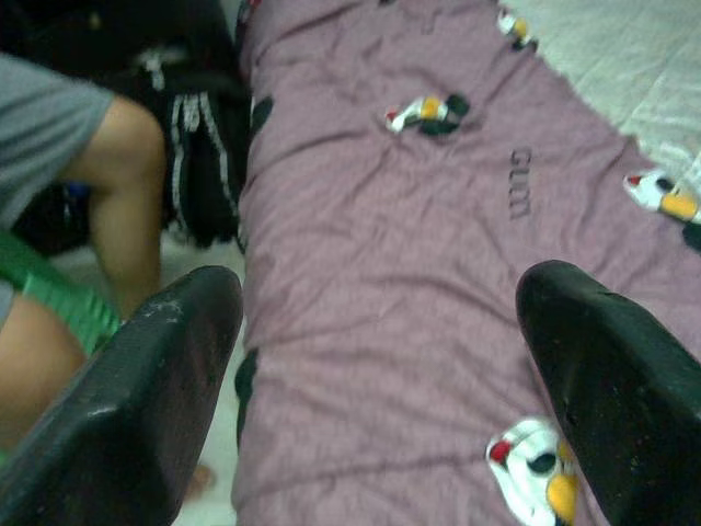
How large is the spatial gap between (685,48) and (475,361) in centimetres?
71.8

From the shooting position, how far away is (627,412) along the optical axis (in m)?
0.07

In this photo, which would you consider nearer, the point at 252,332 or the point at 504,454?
the point at 504,454

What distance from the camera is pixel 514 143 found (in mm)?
566

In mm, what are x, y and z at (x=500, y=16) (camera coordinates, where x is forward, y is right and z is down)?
(801, 266, -442)

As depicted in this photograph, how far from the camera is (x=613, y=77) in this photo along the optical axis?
703mm

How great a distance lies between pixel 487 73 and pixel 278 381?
0.57 m

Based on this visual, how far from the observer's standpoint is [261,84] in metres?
0.81

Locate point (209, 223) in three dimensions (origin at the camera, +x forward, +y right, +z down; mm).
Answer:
(1084, -346, -95)

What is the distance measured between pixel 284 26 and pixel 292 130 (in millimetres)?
354

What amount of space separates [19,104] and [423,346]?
1.954ft

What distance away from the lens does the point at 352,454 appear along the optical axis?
1.118 feet

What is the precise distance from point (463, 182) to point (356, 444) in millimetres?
329

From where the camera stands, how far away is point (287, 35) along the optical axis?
2.881ft

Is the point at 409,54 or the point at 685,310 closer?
the point at 685,310

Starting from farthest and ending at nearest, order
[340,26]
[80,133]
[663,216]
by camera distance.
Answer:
[340,26]
[80,133]
[663,216]

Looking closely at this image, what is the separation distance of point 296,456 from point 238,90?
0.82 metres

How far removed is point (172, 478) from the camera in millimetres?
68

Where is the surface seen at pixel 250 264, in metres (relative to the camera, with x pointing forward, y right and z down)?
(0.537, -0.123, 0.003)

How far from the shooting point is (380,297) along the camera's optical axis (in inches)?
17.00

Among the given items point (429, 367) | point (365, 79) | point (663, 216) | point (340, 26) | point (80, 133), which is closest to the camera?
point (429, 367)

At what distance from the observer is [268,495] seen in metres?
0.34

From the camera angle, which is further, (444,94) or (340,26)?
(340,26)
